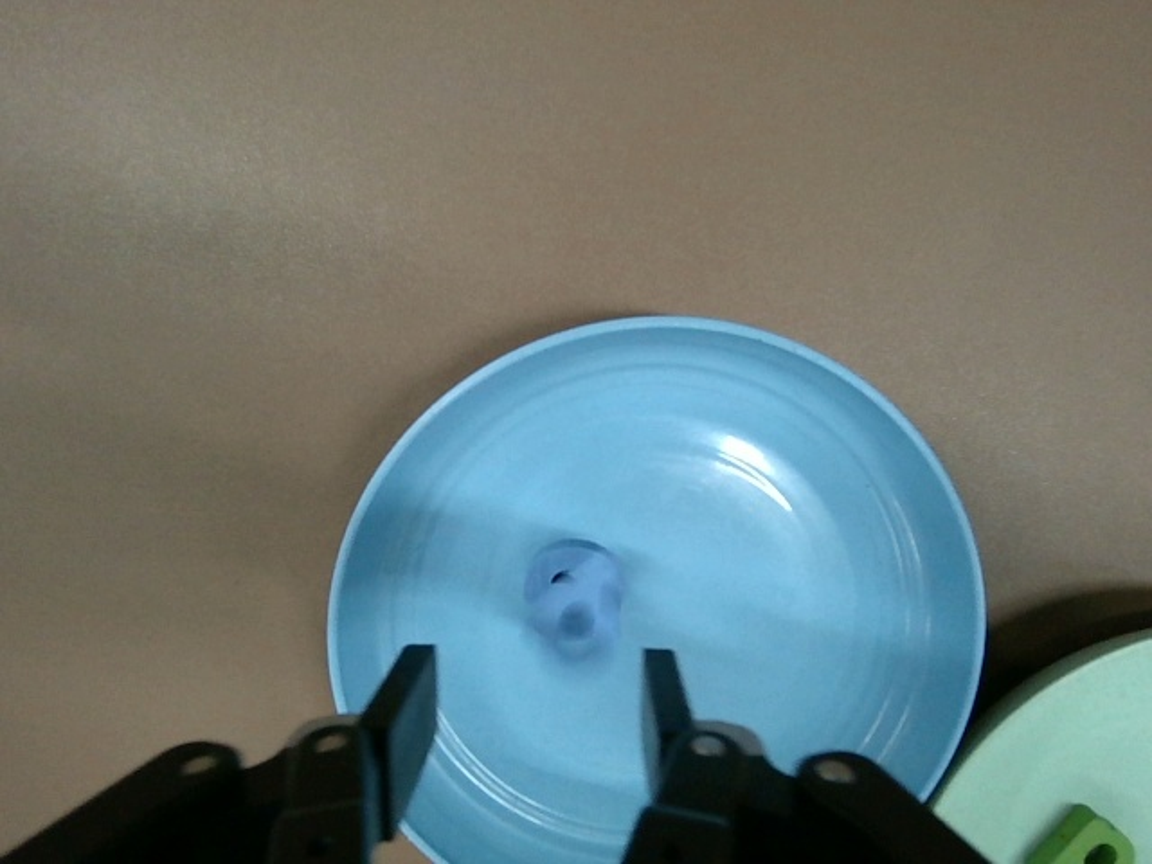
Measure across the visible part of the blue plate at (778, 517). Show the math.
Physical size ≈ 19.0 cm
Edges: (330, 649), (965, 517)
Size in the image = √((965 − 330)² + (649 − 517)²) = 649 px
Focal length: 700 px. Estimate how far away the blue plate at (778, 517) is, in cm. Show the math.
Distance from the camera = focal length × physical size / size in the image = 700 × 19.0 / 649 = 20.5 cm
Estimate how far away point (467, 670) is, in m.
0.229
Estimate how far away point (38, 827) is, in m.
0.241
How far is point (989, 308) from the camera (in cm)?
22.0
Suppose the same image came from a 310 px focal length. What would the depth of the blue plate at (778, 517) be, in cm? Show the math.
Distance from the camera = focal length × physical size / size in the image = 310 × 19.0 / 649 = 9.1 cm
